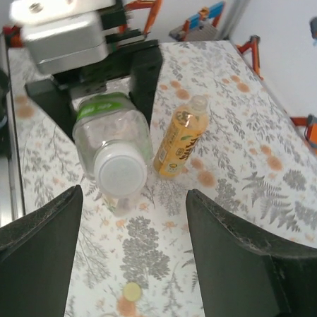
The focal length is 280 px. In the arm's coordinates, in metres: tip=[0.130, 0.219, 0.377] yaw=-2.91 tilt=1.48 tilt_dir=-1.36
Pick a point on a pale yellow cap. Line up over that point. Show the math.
Pale yellow cap: at (133, 291)
Going straight down, the gripper lands at: (96, 298)
Offset right in the picture ≈ 0.060 m
Offset up in the picture ≈ 0.011 m
Picture right, in the arm's axes = (cos(yaw), sin(yaw)) = (cos(-2.91), sin(-2.91)) = (-0.973, -0.230)
Picture up, in the arm's axes = (-sin(yaw), cos(yaw)) = (0.230, -0.973)
Move = offset right × picture right + offset up × picture up = 0.060 × (-0.973, -0.230) + 0.011 × (0.230, -0.973) = (-0.056, -0.025) m
Goal = tip + move = (0.130, 0.219) + (-0.056, -0.025) = (0.074, 0.194) m
Length of the move = √((-0.056)² + (-0.025)²) = 0.061 m
Lined up before moving (within 0.02 m)? 0.061 ≥ 0.02, so no
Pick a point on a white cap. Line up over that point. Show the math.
White cap: at (118, 174)
Going straight down, the gripper lands at: (96, 298)
Offset right in the picture ≈ -0.008 m, ignoring height (the point only appears right of the landing spot because of the viewpoint)
Offset up in the picture ≈ 0.018 m
Picture right, in the arm's axes = (cos(yaw), sin(yaw)) = (cos(-2.91), sin(-2.91)) = (-0.973, -0.230)
Picture up, in the arm's axes = (-sin(yaw), cos(yaw)) = (0.230, -0.973)
Move = offset right × picture right + offset up × picture up = -0.008 × (-0.973, -0.230) + 0.018 × (0.230, -0.973) = (0.012, -0.016) m
Goal = tip + move = (0.130, 0.219) + (0.012, -0.016) = (0.142, 0.203) m
Length of the move = √(0.012² + (-0.016)²) = 0.02000 m
Lined up before moving (within 0.02 m)? 0.02000 ≥ 0.02, so no
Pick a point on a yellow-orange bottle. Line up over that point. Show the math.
Yellow-orange bottle: at (181, 136)
Going straight down, the gripper lands at: (96, 298)
Offset right in the picture ≈ 0.115 m
Offset up in the picture ≈ 0.232 m
Picture right, in the arm's axes = (cos(yaw), sin(yaw)) = (cos(-2.91), sin(-2.91)) = (-0.973, -0.230)
Picture up, in the arm's axes = (-sin(yaw), cos(yaw)) = (0.230, -0.973)
Move = offset right × picture right + offset up × picture up = 0.115 × (-0.973, -0.230) + 0.232 × (0.230, -0.973) = (-0.059, -0.252) m
Goal = tip + move = (0.130, 0.219) + (-0.059, -0.252) = (0.071, -0.033) m
Length of the move = √((-0.059)² + (-0.252)²) = 0.259 m
Lined up before moving (within 0.02 m)? 0.259 ≥ 0.02, so no
